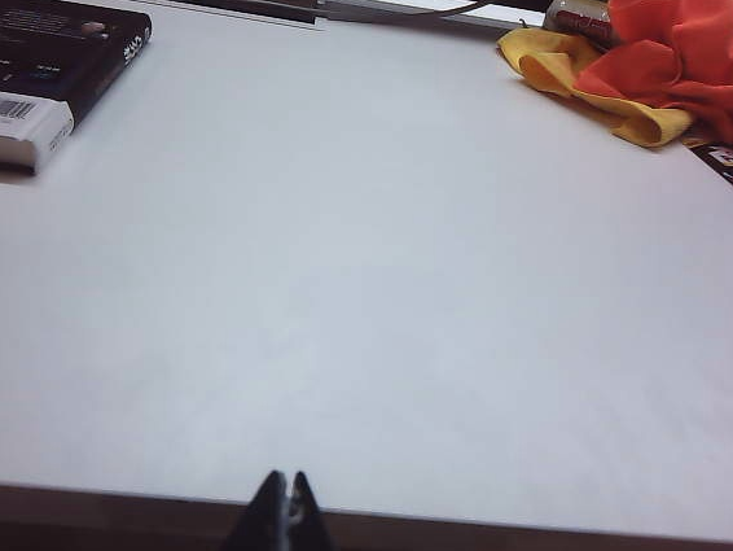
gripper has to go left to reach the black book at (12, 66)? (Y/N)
Y.
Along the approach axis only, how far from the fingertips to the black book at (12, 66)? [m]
0.345 metres.
